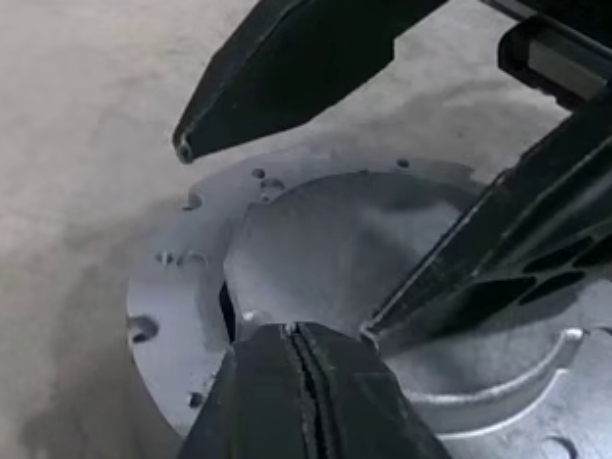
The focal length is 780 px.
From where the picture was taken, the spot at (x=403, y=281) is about 11.7 centimetres away.
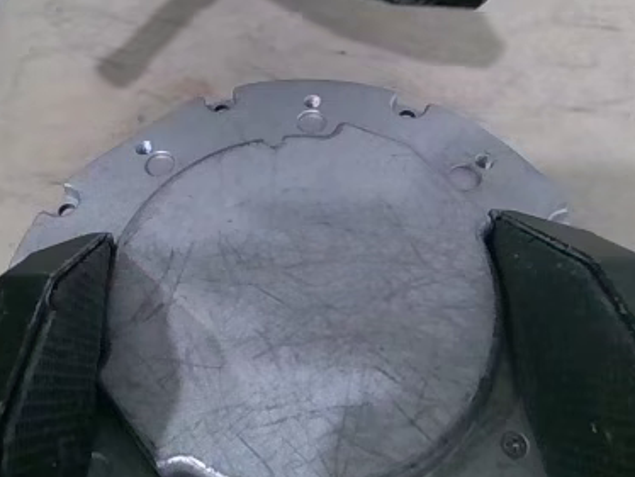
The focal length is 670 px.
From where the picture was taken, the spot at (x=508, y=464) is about 9.2 centimetres away.
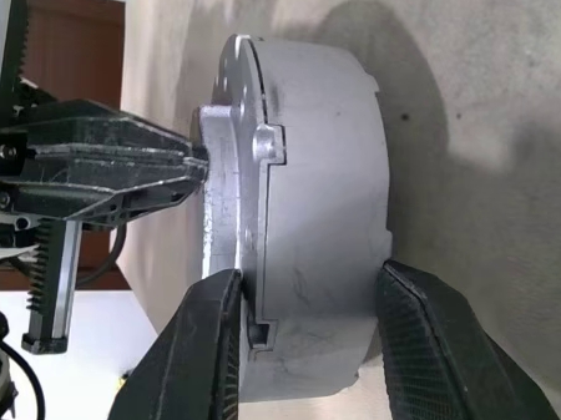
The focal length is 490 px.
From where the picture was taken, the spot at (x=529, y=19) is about 8.6 centimetres away.
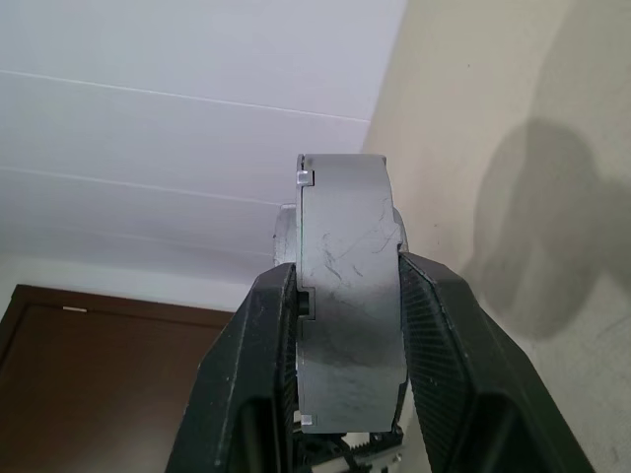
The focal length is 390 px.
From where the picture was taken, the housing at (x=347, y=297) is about 9.1 centimetres away.
